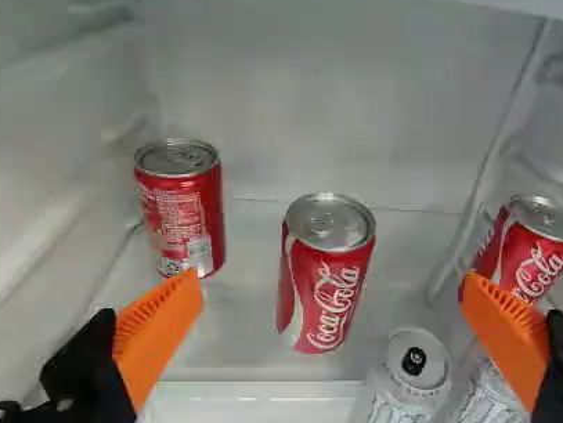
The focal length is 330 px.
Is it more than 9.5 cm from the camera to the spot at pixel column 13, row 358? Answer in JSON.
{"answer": true}
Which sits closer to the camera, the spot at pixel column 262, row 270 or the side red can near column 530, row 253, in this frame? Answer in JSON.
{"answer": "side red can near column 530, row 253"}
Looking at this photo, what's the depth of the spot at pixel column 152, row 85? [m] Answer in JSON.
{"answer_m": 0.336}
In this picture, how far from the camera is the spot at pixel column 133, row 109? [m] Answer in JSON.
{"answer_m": 0.304}
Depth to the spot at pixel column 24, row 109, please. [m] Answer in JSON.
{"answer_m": 0.190}
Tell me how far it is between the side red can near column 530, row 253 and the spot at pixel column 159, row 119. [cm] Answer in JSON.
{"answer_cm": 34.7}
